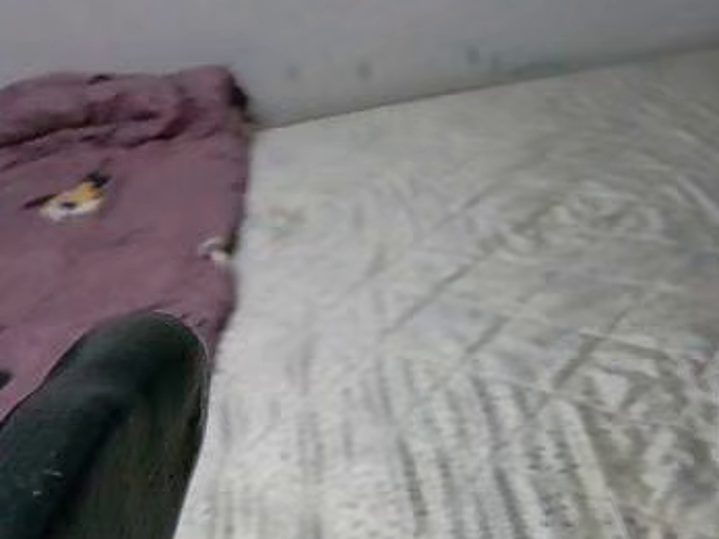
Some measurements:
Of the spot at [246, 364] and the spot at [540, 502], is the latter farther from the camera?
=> no
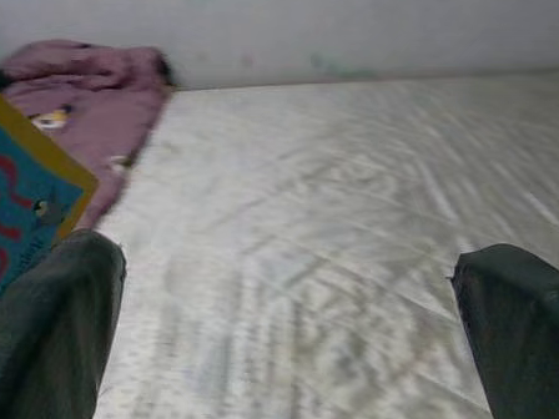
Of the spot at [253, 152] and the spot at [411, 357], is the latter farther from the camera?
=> no
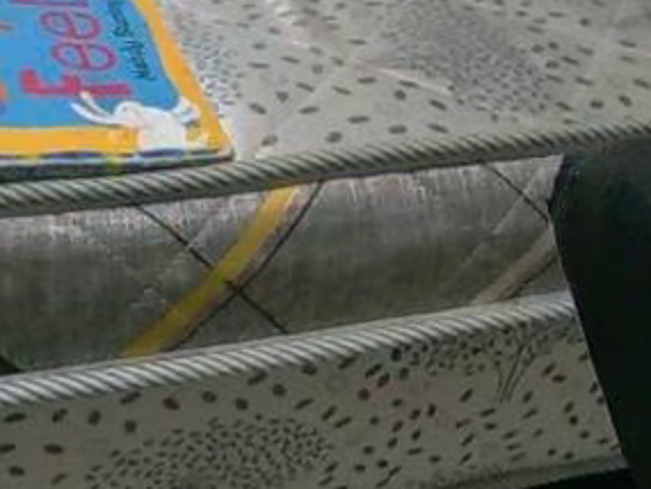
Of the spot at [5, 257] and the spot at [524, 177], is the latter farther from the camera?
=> yes
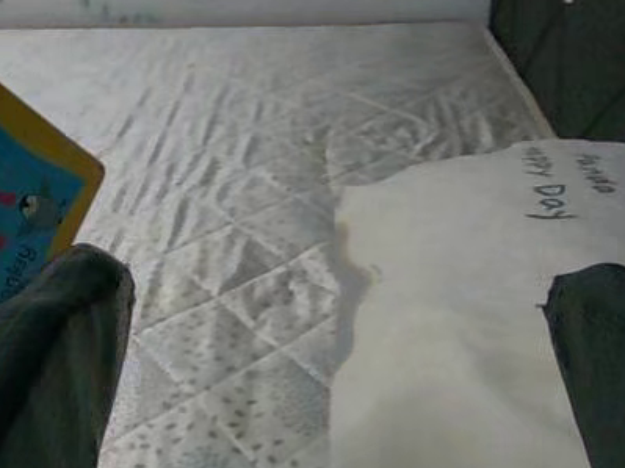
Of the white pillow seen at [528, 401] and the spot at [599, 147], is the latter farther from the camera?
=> yes
